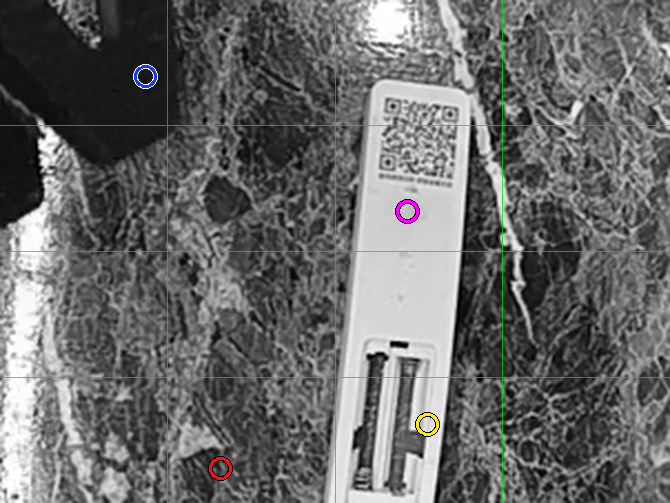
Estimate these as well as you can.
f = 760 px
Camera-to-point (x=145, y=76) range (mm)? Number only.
98
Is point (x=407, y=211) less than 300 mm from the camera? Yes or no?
yes
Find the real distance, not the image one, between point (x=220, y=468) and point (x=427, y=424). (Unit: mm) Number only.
74
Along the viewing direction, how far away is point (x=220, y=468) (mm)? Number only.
257
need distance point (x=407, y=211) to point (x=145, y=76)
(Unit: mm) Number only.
159
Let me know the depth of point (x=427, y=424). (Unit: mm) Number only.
244
